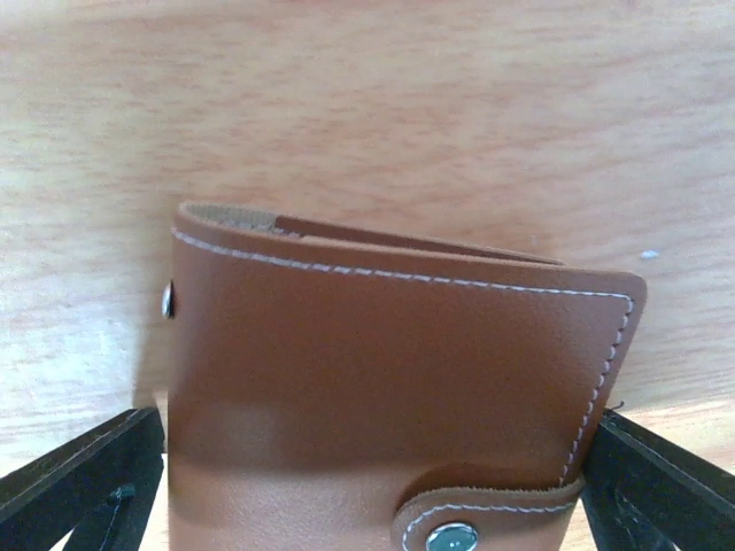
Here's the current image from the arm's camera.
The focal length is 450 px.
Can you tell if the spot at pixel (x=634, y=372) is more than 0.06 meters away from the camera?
Yep.
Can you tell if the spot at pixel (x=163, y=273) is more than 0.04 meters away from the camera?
Yep.
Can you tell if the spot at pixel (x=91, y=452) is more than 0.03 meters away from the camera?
Yep.
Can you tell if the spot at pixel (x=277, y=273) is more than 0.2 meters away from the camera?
Nope.
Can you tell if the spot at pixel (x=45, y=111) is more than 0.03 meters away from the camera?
Yep.
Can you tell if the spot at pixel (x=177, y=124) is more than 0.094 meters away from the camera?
Nope.
